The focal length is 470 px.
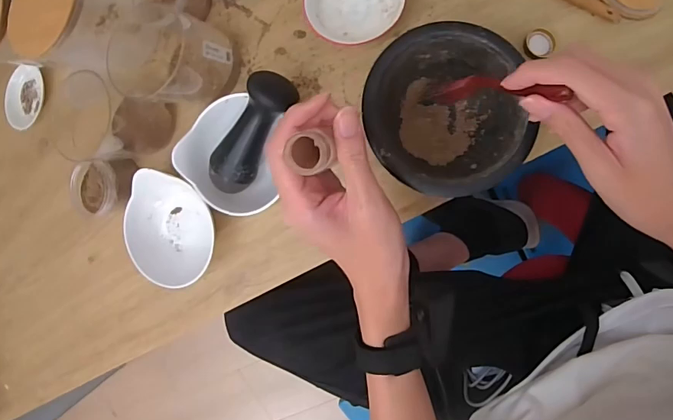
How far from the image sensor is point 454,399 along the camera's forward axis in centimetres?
49.3

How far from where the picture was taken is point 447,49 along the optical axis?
0.358m

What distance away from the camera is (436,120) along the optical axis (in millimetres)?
392

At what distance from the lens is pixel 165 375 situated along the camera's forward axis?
143.7cm

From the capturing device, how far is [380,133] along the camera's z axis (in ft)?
1.161

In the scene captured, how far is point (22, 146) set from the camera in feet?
1.734

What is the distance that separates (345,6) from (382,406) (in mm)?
363

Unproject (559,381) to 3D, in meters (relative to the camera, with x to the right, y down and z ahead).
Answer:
(0.197, 0.157, 0.369)

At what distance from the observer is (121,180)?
0.474 metres

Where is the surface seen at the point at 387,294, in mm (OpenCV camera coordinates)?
(35, 59, 320)

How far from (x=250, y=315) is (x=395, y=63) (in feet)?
1.430

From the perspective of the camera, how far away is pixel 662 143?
21.4 cm

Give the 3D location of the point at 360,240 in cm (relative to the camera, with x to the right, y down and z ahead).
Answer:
(1.6, 2.0, 30.2)

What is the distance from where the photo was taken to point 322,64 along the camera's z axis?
44.5 cm
